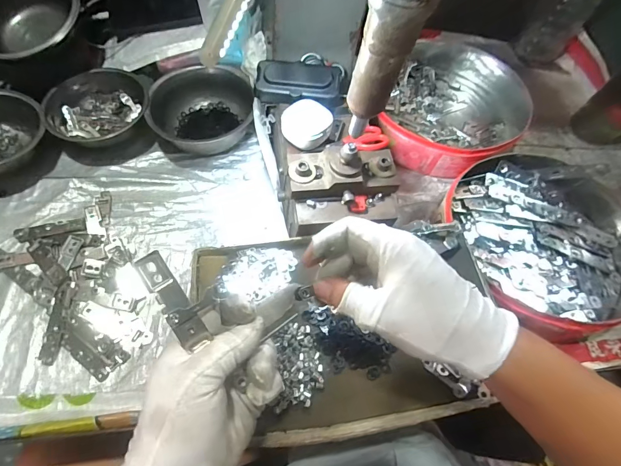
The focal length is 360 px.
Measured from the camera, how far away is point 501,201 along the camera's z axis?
1.701 feet

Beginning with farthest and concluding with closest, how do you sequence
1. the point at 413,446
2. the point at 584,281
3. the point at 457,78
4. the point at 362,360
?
the point at 457,78
the point at 584,281
the point at 413,446
the point at 362,360

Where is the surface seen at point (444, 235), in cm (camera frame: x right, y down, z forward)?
(14.9, 0.3, 42.1)

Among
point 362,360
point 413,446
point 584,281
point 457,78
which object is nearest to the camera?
point 362,360

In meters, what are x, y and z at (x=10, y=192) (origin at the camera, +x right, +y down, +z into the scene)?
(-0.425, -0.057, 0.461)

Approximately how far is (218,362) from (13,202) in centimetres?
44.4

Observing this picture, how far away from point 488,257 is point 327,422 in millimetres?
311

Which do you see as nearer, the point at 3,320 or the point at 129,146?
the point at 3,320

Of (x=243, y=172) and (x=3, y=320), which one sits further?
(x=243, y=172)

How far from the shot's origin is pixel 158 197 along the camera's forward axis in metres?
0.48

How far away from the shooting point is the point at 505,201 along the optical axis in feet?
1.70

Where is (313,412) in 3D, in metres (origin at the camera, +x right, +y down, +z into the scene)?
(0.002, 0.164, 0.327)

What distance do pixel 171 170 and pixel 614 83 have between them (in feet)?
2.22

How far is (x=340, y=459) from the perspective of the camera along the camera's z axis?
44.2cm

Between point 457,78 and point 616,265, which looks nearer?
point 616,265

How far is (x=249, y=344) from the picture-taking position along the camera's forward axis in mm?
231

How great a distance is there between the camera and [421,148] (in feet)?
1.74

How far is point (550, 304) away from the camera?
18.80 inches

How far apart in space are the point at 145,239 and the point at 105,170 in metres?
0.13

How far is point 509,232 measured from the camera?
51.1cm

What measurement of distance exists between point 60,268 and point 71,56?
1.147 feet

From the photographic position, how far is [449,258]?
41.2 cm

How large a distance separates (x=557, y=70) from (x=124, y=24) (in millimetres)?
778
